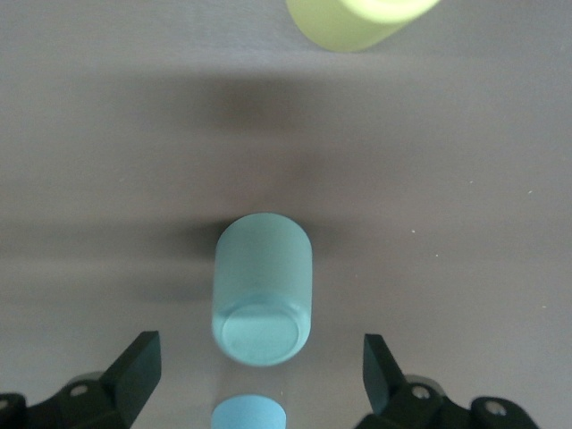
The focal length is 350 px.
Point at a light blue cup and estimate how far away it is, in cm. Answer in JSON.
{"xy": [263, 259], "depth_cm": 21.1}
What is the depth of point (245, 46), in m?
0.207
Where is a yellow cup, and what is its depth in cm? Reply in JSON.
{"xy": [342, 26], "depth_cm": 15.8}
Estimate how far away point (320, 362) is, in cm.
31.9
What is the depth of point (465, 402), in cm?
35.4
